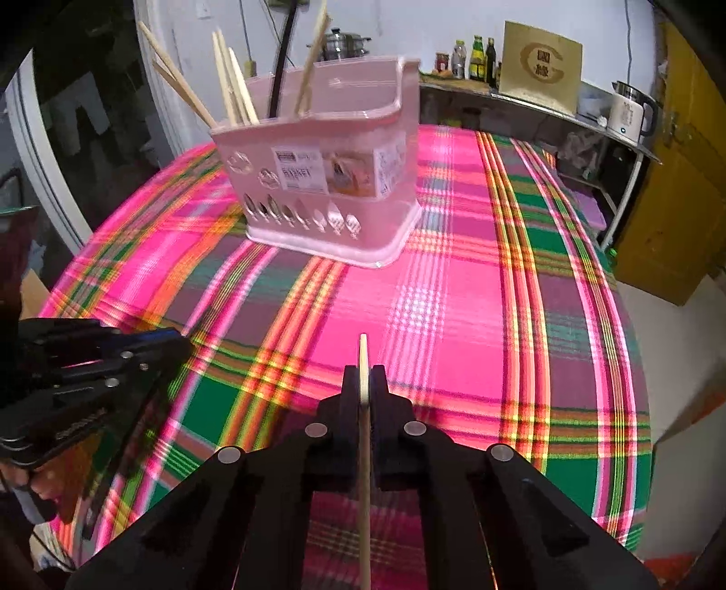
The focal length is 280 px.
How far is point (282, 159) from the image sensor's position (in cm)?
15.8

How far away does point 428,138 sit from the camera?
37.6 cm

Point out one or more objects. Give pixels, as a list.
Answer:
- pale wooden chopstick (364, 435)

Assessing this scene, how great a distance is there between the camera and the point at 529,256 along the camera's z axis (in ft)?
0.630

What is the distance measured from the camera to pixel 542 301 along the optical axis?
16.5 cm

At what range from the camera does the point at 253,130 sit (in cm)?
14.6

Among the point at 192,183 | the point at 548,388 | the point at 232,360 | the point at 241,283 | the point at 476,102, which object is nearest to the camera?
the point at 548,388

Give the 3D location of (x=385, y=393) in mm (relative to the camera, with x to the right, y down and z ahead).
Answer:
(9, 32, 99)

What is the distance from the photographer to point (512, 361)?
0.142 metres

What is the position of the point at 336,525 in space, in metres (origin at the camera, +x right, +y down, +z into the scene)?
(-0.011, 0.103, 0.100)

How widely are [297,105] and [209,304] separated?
0.162m

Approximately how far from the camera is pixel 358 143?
131 mm

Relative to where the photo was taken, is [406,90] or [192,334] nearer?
[406,90]

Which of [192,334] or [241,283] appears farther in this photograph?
[241,283]

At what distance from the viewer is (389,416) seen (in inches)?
3.41

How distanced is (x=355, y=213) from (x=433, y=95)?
4.188ft

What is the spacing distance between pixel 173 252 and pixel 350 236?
20.0cm

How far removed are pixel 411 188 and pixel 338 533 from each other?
23.4 cm
